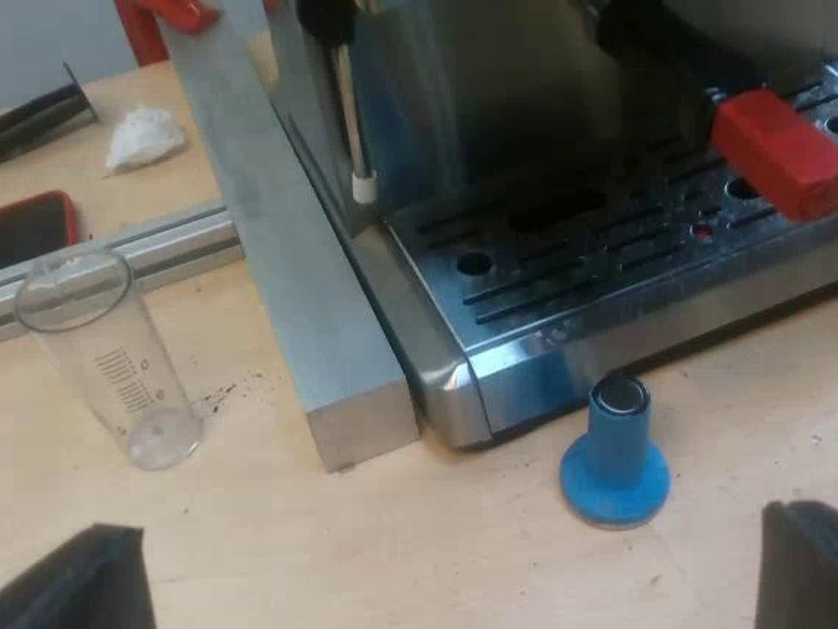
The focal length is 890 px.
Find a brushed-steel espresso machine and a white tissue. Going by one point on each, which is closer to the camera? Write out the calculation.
Brushed-steel espresso machine: at (547, 226), depth ≈ 47.5 cm
White tissue: at (145, 138), depth ≈ 64.3 cm
Compare the depths: 47.5 < 64.3
Closer: brushed-steel espresso machine
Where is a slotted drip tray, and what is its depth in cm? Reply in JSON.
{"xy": [507, 260], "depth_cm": 46.0}
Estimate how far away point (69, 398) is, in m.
0.52
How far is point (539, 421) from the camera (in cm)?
46.1
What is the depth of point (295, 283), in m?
0.48
